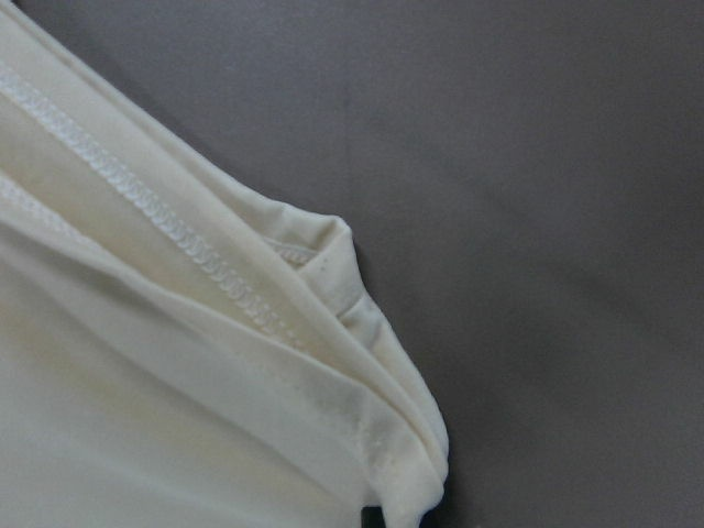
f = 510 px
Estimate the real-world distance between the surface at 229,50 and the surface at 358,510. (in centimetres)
About 14.6 centimetres.
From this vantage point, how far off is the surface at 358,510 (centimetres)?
About 15.2 centimetres.
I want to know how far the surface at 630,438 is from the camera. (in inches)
About 5.9 inches.
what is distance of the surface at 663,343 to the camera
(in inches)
About 5.8 inches.
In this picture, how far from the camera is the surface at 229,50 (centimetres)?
About 15.9 centimetres.
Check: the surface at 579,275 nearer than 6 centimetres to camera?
No.
